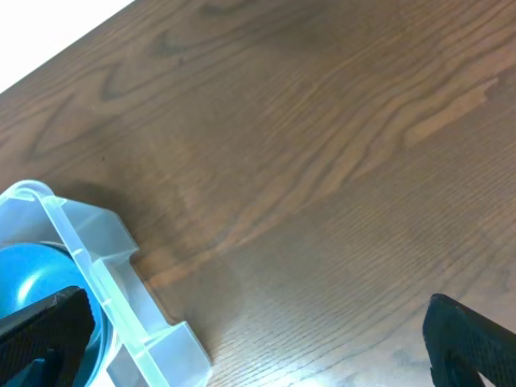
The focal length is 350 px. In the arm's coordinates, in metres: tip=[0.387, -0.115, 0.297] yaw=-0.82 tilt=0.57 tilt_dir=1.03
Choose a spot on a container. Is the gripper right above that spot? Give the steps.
Container: pixel (161, 358)
Where the gripper would land: (301, 254)
Gap right in the image ≈ -0.123 m
Gap up in the image ≈ -0.091 m
Image right, in the arm's axes = (cos(yaw), sin(yaw)) = (cos(-0.82), sin(-0.82)) = (0.682, -0.731)
Image up, in the arm's axes = (-sin(yaw), cos(yaw)) = (0.731, 0.682)
Move = gap right × image right + gap up × image up = -0.123 × (0.682, -0.731) + (-0.091) × (0.731, 0.682) = (-0.150, 0.028) m
Goal = tip + move = (0.387, -0.115) + (-0.150, 0.028) = (0.237, -0.087) m
Distance to move = √((-0.150)² + 0.028²) = 0.153 m
Lined up (within 0.02 m)? 0.153 ≥ 0.02, so no
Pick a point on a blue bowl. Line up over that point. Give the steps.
Blue bowl: pixel (27, 270)
Where the gripper would land: (301, 254)
Gap right in the image ≈ -0.305 m
Gap up in the image ≈ -0.020 m
Image right, in the arm's axes = (cos(yaw), sin(yaw)) = (cos(-0.82), sin(-0.82)) = (0.682, -0.731)
Image up, in the arm's axes = (-sin(yaw), cos(yaw)) = (0.731, 0.682)
Move = gap right × image right + gap up × image up = -0.305 × (0.682, -0.731) + (-0.020) × (0.731, 0.682) = (-0.223, 0.209) m
Goal = tip + move = (0.387, -0.115) + (-0.223, 0.209) = (0.164, 0.094) m
Distance to move = √((-0.223)² + 0.209²) = 0.306 m
Already lined up (within 0.02 m)? 0.306 ≥ 0.02, so no
